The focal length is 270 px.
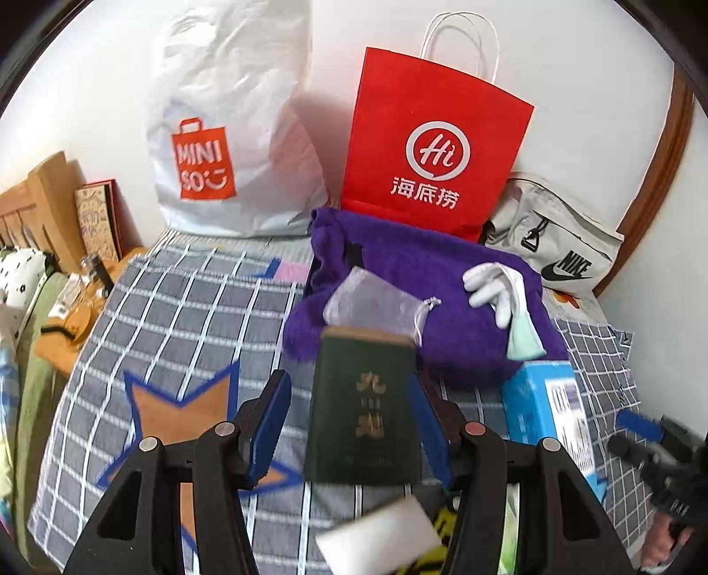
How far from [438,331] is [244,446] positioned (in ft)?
0.872

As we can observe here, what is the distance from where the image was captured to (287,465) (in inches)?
7.52

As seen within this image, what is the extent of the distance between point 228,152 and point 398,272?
0.827ft

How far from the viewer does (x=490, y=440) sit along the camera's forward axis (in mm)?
67

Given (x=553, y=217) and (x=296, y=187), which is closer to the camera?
(x=296, y=187)

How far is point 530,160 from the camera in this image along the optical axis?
0.372 meters

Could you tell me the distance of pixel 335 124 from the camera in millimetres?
357

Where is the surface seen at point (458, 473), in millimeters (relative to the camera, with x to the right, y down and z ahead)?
(31, 47, 63)

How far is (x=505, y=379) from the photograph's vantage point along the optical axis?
25.5 cm

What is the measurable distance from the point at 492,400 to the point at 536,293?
0.196 m

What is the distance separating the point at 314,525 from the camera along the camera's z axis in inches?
6.38

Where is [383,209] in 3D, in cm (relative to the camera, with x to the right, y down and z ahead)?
(4.8, -14.1, 37.2)

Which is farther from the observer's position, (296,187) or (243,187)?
(296,187)

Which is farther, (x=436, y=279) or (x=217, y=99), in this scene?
(x=436, y=279)

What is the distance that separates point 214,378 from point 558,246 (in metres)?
0.522

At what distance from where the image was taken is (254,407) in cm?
8.7

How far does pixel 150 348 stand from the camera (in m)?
0.226

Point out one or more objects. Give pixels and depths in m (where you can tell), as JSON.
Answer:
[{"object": "wooden headboard", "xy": [40, 208]}, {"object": "red paper bag", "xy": [434, 160], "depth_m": 0.302}, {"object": "blue box", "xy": [544, 403], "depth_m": 0.200}, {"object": "checked bedspread", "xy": [186, 309], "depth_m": 0.265}, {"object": "grey mesh pouch", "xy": [371, 305]}, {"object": "pale Nike bag", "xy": [556, 247], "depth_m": 0.353}]
